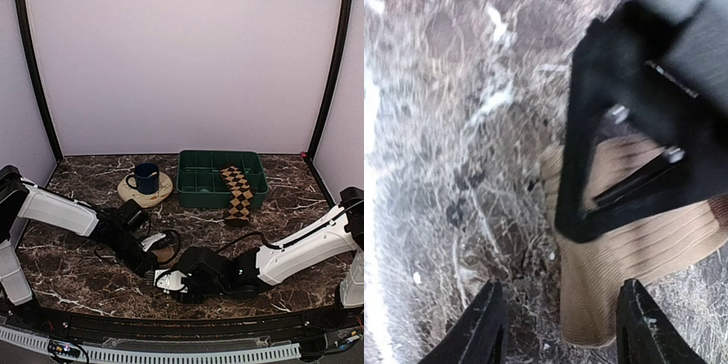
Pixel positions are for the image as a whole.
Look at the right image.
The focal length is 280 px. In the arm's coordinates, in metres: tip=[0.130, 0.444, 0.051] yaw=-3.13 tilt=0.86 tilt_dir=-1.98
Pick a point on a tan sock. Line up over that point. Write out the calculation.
Tan sock: pixel (631, 259)
Spot straight below the gripper: (529, 321)
Offset right in the picture ≈ 0.056 m
Offset up in the picture ≈ 0.030 m
Picture right, in the arm's axes = (cos(yaw), sin(yaw)) = (cos(-3.13), sin(-3.13)) = (-1.000, -0.012)
Picture up, in the arm's axes = (-sin(yaw), cos(yaw)) = (0.012, -1.000)
Move = offset right * picture right + offset up * picture up = 0.056 * (-1.000, -0.012) + 0.030 * (0.012, -1.000) = (-0.056, -0.031) m
New position = tip + move = (0.130, 0.444) + (-0.056, -0.031) = (0.074, 0.413) m
Distance to move = sqrt((-0.056)^2 + (-0.031)^2) = 0.064 m
Lined up before moving (within 0.02 m)? 0.064 >= 0.02, so no
